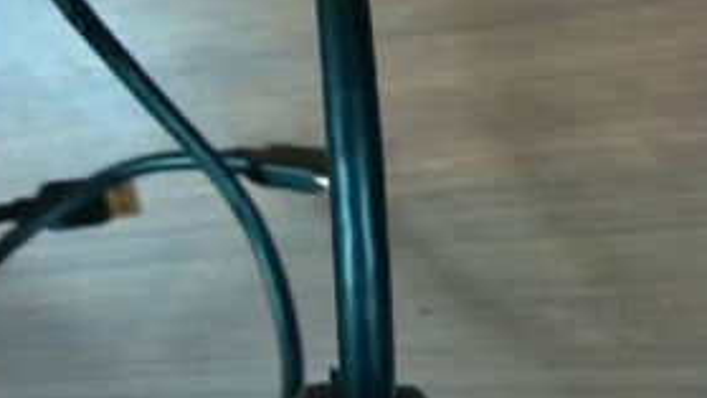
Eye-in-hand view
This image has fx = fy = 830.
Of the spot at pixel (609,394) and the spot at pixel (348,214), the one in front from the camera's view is the spot at pixel (348,214).
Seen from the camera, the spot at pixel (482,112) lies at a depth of 27.3 cm.
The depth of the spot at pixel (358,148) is 8.6 cm.
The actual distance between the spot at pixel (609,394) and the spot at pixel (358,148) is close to 22.3 cm.
